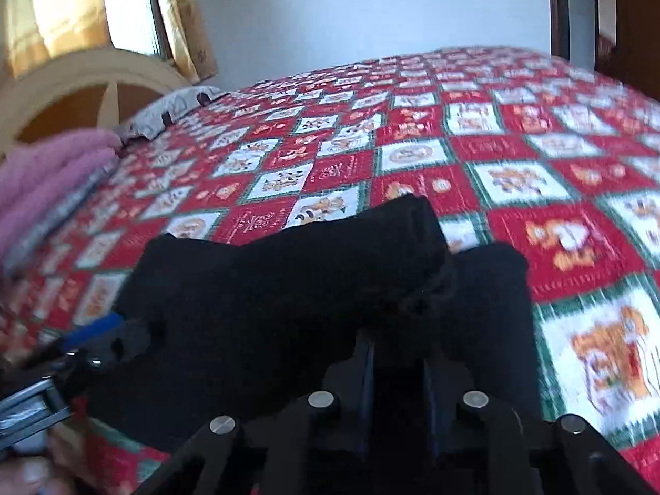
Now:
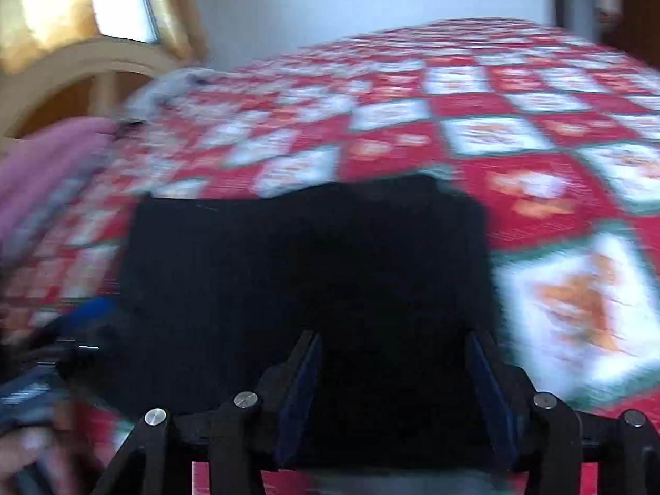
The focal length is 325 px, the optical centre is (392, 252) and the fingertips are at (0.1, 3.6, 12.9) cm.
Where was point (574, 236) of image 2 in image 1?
[602, 288]
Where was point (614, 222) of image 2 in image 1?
[637, 274]
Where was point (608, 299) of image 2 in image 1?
[636, 347]
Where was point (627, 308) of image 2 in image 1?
[652, 355]
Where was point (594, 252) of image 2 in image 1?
[621, 303]
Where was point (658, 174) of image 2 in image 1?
out of view
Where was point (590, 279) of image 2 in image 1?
[618, 328]
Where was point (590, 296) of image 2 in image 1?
[620, 345]
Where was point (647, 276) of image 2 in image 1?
out of view
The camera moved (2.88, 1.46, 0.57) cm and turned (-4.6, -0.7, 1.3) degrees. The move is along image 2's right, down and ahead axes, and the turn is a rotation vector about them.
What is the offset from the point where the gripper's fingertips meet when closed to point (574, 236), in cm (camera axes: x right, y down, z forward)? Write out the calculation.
Same point in image 1: (602, 288)
Lens distortion: too large to triangulate
Depth by eye: about 15.3 cm
Right of the camera: about 9.7 cm
Down from the camera: about -0.8 cm
Offset = (right, down, depth) - fingertips = (9.7, -0.8, 15.3) - (0.1, 3.6, 12.9) = (9.6, -4.4, 2.4) cm
Between the fingers? no
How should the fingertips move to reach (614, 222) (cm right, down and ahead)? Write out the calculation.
Same point in image 1: (637, 274)
Lens distortion: too large to triangulate
Depth by eye: about 15.0 cm
Right of the camera: about 12.4 cm
Down from the camera: about -1.7 cm
Offset = (right, down, depth) - fingertips = (12.4, -1.7, 15.0) - (0.1, 3.6, 12.9) = (12.3, -5.3, 2.1) cm
Between the fingers? no
